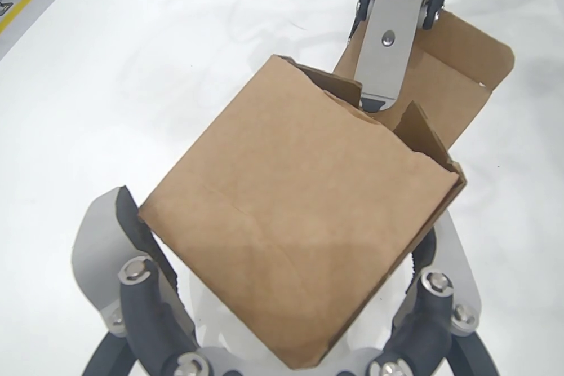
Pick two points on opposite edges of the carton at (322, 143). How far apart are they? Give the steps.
True span ≈ 8.6 cm
Edges: (248, 82), (427, 231)
Apparent span = sqrt((427 - 248)^2 + (231 - 82)^2) = 233 px
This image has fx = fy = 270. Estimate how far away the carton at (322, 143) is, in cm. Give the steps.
Distance = focal length * true span / apparent span = 270 * 8.6 / 233 = 10.0 cm
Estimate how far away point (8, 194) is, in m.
0.188
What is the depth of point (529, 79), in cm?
24.2
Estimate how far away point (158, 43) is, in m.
0.257
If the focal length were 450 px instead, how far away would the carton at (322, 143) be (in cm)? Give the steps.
Distance = focal length * true span / apparent span = 450 * 8.6 / 233 = 16.6 cm
